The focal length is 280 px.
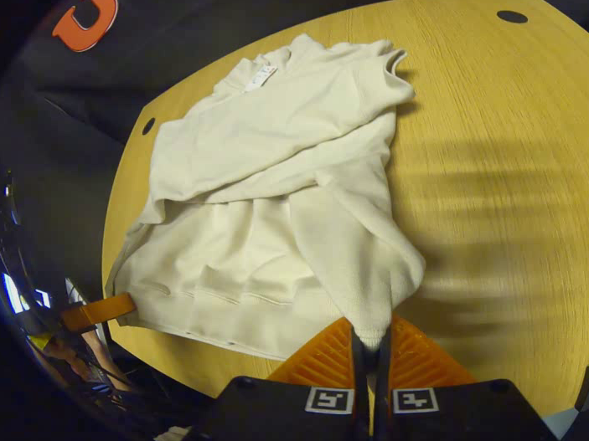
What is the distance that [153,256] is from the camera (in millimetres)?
328

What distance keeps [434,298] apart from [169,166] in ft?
1.191

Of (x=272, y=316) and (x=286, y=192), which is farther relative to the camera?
(x=286, y=192)

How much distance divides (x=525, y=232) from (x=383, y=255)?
0.436 feet

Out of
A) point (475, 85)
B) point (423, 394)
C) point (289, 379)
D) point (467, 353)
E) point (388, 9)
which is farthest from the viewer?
point (388, 9)

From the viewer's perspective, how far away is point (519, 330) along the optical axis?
0.457 feet

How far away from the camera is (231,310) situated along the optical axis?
9.73 inches

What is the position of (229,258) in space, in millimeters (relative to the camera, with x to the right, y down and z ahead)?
(-73, 47, 284)

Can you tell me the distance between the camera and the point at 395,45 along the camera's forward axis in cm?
29.3

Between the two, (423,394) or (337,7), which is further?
(337,7)

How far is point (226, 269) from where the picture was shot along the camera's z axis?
283 mm

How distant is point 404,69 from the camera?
10.60 inches

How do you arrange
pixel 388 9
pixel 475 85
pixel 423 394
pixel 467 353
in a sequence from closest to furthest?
pixel 423 394, pixel 467 353, pixel 475 85, pixel 388 9

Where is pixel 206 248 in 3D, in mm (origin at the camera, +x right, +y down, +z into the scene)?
(-107, 37, 307)

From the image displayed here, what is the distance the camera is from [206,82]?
52.5cm

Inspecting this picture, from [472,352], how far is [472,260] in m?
0.090

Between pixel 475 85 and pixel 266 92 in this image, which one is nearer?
pixel 475 85

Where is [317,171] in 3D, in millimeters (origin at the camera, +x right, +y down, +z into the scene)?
(20, -51, 242)

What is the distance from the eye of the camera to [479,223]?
18.2 centimetres

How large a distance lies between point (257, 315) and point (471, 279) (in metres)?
0.188

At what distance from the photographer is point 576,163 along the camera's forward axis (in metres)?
0.138

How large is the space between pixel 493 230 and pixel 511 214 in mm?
24

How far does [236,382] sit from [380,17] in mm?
561
